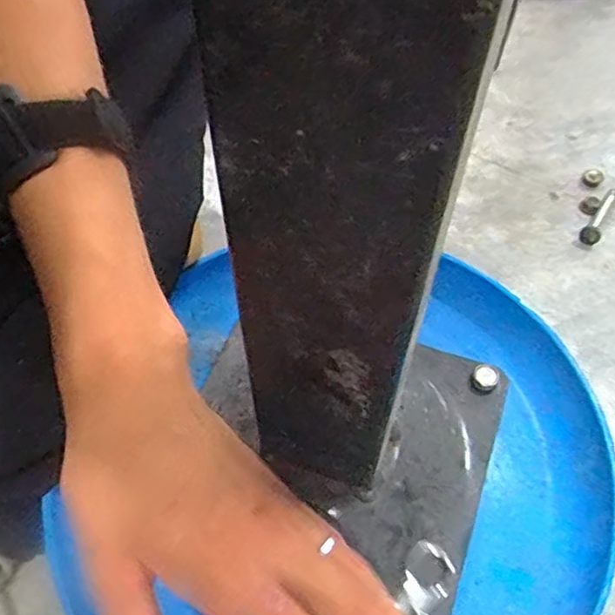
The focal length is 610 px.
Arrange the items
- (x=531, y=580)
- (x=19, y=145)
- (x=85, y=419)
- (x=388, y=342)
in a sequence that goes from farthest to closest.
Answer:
(x=531, y=580)
(x=19, y=145)
(x=85, y=419)
(x=388, y=342)

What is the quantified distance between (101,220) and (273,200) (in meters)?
0.117

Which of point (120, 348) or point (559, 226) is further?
point (559, 226)

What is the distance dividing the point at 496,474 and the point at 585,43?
48.0cm

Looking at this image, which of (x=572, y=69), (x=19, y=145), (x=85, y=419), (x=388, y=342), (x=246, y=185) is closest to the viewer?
(x=246, y=185)

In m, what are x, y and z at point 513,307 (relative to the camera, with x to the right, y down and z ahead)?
(0.126, 0.000, 0.376)

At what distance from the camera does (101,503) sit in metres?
0.210

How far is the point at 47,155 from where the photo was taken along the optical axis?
0.820 feet

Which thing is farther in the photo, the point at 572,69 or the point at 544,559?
the point at 572,69

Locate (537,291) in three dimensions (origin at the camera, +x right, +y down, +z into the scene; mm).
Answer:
(161, -11, 428)

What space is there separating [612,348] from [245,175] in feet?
1.088

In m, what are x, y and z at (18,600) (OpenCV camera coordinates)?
(-0.147, 0.149, 0.306)

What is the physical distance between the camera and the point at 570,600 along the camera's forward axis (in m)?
0.292

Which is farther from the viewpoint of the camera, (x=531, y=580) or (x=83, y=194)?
(x=531, y=580)

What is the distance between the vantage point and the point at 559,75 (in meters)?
0.594

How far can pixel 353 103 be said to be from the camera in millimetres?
128

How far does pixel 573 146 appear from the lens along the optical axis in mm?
513

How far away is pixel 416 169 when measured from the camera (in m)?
0.135

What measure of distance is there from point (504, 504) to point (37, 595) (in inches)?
9.79

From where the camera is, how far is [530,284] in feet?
1.415

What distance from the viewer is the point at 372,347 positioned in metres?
0.196

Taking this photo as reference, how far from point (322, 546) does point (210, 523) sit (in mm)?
48

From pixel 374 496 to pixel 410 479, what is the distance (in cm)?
2.4
